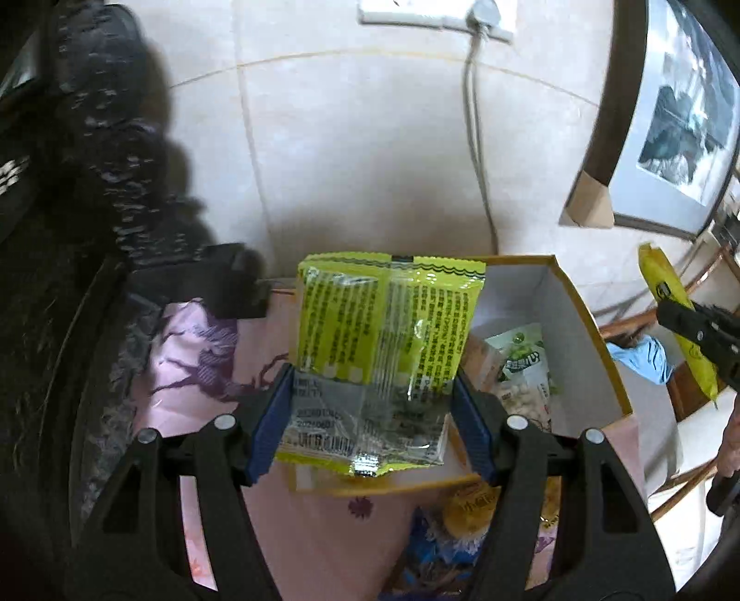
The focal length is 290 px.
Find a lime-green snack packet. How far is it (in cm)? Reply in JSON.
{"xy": [384, 326], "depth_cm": 9.9}
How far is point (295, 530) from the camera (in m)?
0.226
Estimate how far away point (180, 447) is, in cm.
6.3
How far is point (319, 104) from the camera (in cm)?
24.8
